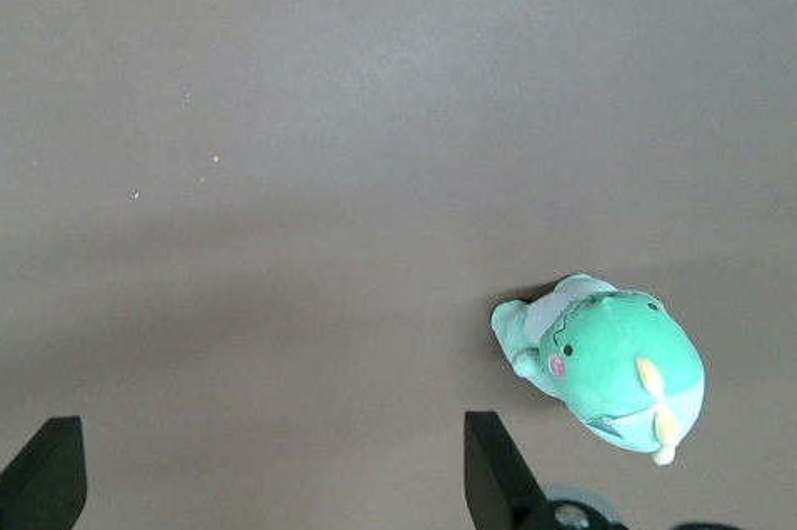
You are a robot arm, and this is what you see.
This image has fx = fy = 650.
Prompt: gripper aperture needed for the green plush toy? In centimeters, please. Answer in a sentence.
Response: To grasp the green plush toy, the gripper must open about 10.0 centimetres.

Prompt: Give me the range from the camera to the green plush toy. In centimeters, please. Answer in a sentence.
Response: The photo places the green plush toy at a depth of 43.2 centimetres.

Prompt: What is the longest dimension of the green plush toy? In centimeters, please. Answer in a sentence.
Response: At full length, the green plush toy measures close to 15.2 centimetres.

